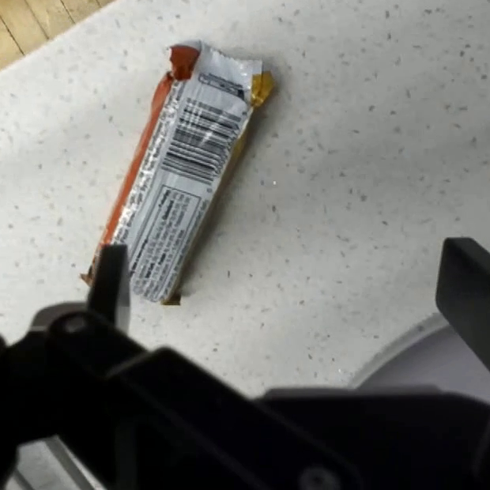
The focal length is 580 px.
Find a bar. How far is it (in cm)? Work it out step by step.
Position in the image: (182, 181)
Edge pixels: (136, 295), (226, 54)
Apparent span = sqrt((226 - 136)**2 + (295 - 54)**2) = 257 px
Actual span ~ 11.3 cm
Depth = focal length * actual span / apparent span = 580 * 11.3 / 257 = 25.5 cm
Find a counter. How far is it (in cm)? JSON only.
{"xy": [353, 181], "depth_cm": 26.6}
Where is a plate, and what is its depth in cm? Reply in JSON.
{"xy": [431, 367], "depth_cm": 29.0}
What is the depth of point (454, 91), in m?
0.251
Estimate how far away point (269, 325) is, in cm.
29.2
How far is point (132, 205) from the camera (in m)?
0.246
